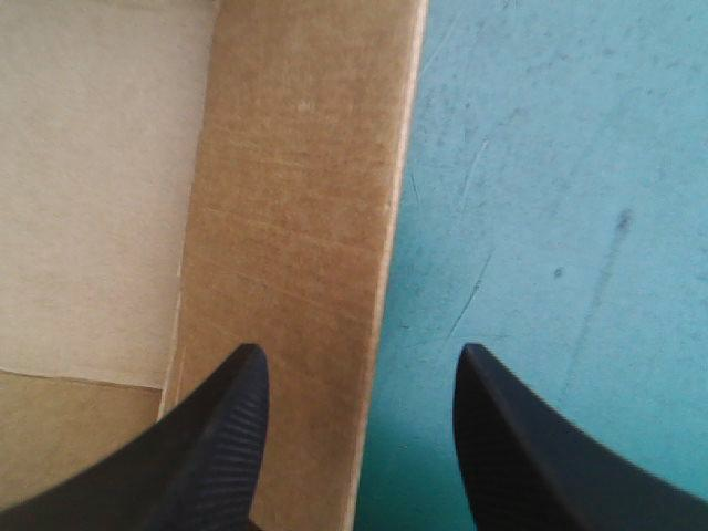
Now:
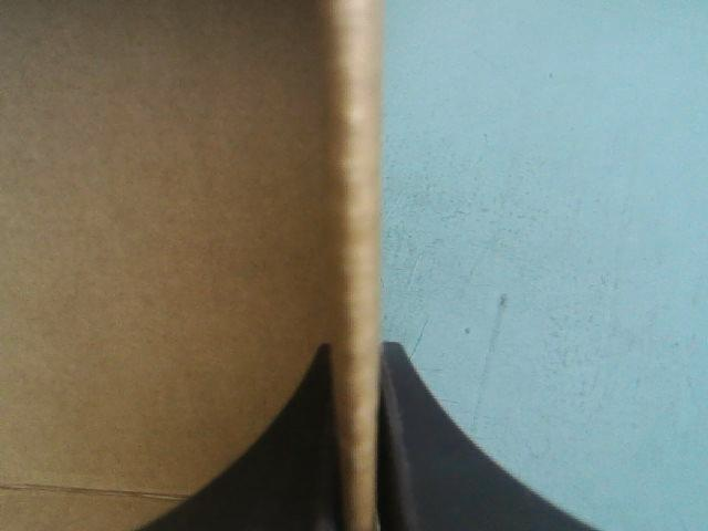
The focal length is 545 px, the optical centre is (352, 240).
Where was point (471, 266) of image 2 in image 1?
[575, 158]
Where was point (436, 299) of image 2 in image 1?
[508, 220]
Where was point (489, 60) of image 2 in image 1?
out of view
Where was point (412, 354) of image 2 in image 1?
[463, 313]
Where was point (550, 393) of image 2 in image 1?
[681, 368]
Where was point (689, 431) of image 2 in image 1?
out of view
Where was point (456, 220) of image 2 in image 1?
[555, 70]
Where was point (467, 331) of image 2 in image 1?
[558, 273]
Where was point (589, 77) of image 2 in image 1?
out of view
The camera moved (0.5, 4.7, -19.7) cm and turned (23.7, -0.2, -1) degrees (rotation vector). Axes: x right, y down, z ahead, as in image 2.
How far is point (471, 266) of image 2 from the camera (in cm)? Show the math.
Same point in image 1: (575, 158)
Lens distortion: small
With the camera's turn undone = (575, 158) rotated by (-23.7, 0.2, 1) degrees = (582, 392)
Parallax in y = 392 - 266 = 126 px
Pixels from centre = 392 - 240 = 152 px
Depth = (focal length · move down - pixels from centre · move ahead) / parallax = (545 · 4.7 - 152 · (-19.7)) / 126 = (2561.5 - (-2994.4)) / 126 = 5555.9 / 126 = 44.1 cm
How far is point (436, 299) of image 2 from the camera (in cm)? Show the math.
Same point in image 1: (508, 220)
Lens distortion: small
With the camera's turn undone = (508, 220) rotated by (-23.7, 0.2, 1) degrees = (520, 459)
Parallax in y = 459 - 299 = 160 px
Pixels from centre = 459 - 240 = 219 px
Depth = (focal length · move down - pixels from centre · move ahead) / parallax = (545 · 4.7 - 219 · (-19.7)) / 160 = (2561.5 - (-4314.3)) / 160 = 6875.8 / 160 = 43.0 cm
